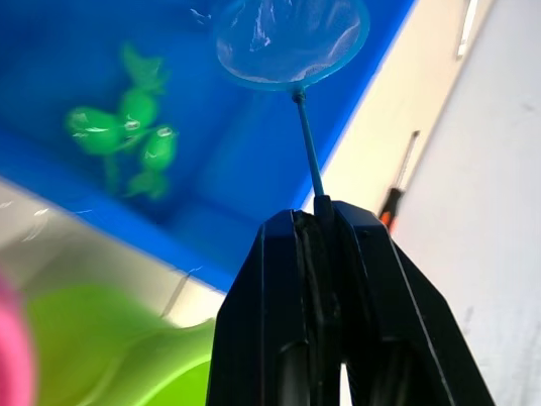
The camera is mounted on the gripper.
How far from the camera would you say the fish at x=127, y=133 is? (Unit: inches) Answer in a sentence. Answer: I'd estimate 7.0 inches.
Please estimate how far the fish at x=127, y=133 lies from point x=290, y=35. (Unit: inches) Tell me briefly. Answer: Estimated: 3.4 inches.
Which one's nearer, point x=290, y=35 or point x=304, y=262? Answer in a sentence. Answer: It looks like point x=304, y=262 is nearer.
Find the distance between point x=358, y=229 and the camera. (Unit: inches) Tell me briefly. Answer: 2.9 inches from the camera.
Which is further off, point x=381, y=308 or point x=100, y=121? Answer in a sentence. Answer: Point x=100, y=121 is the farther one.
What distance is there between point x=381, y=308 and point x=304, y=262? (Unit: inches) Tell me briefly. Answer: Somewhere around 0.6 inches.
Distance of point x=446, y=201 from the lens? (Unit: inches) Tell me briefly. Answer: About 21.3 inches from the camera.
